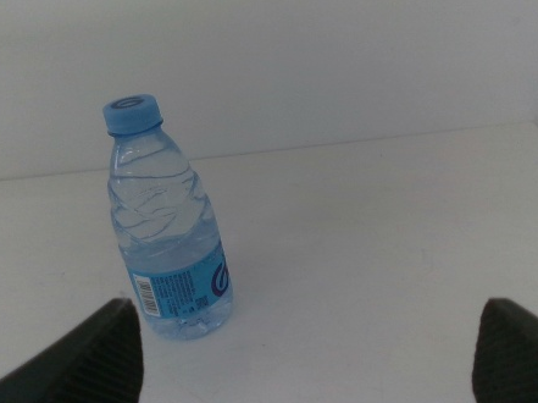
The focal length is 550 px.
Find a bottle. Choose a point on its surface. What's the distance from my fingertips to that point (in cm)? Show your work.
Where the fingertips would meet: pixel (310, 340), depth ~ 11.9 cm
Bottle: pixel (164, 221), depth ~ 34.0 cm
Forward = object depth - fingertip depth = 34.0 - 11.9 = 22.1 cm
Right of the fingertips ~ -7.8 cm
Down from the fingertips ~ -1.4 cm
Total distance = sqrt(forward**2 + right**2 + down**2) = sqrt(22.1**2 + (-7.8)**2 + (-1.4)**2) = 23.5 cm
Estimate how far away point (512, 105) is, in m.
0.61
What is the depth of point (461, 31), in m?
0.57
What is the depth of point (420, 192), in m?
0.53
